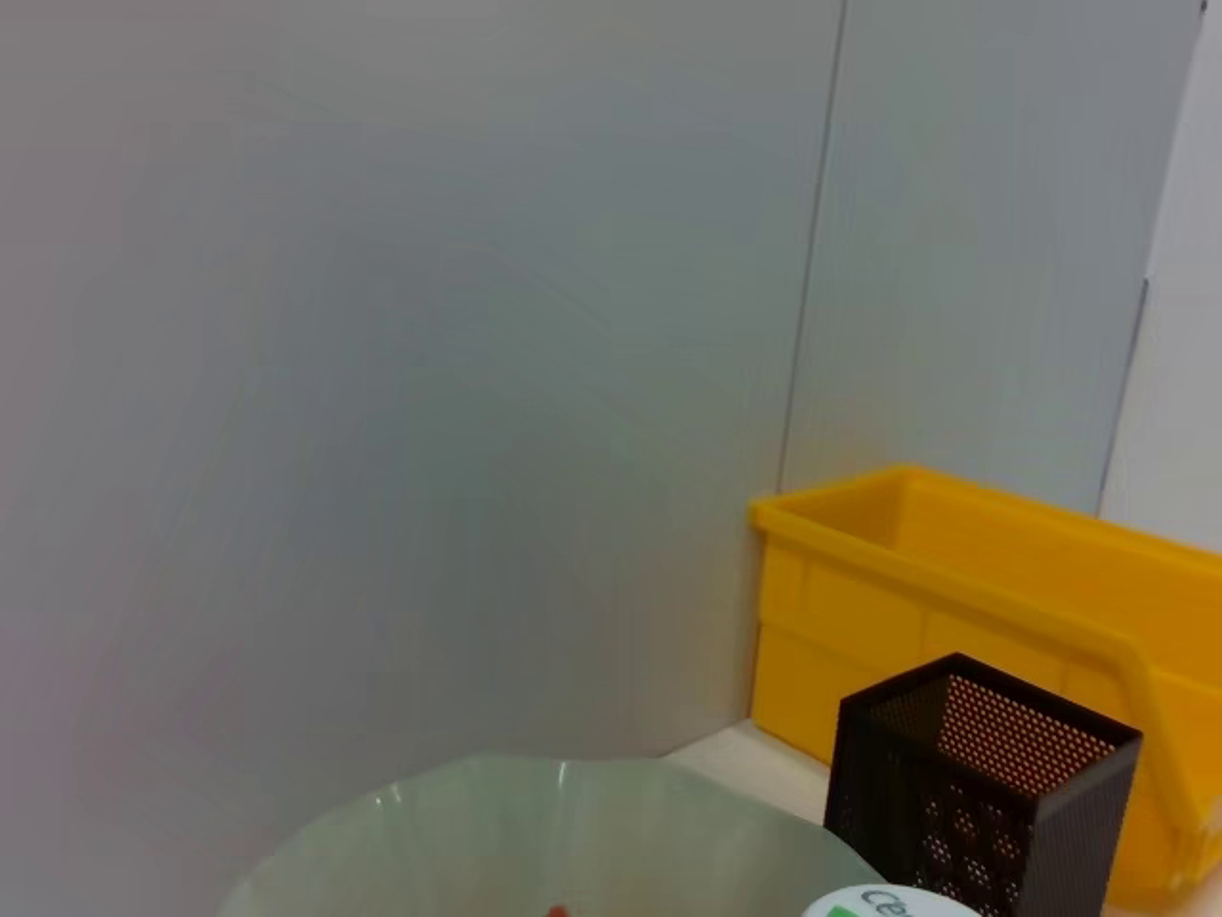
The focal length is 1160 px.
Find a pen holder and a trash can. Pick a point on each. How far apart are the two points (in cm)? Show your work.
Pen holder: pixel (984, 805), depth ≈ 35.0 cm
Trash can: pixel (955, 595), depth ≈ 48.3 cm
Difference across the image ≈ 5.8 cm
Depth difference = 48.3 - 35.0 = 13.3 cm
Total distance = √(difference across the image² + depth difference²) = √(5.8² + 13.3²) = 14.5 cm
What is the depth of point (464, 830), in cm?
41.4
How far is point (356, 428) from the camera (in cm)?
38.2
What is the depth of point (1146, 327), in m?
0.832
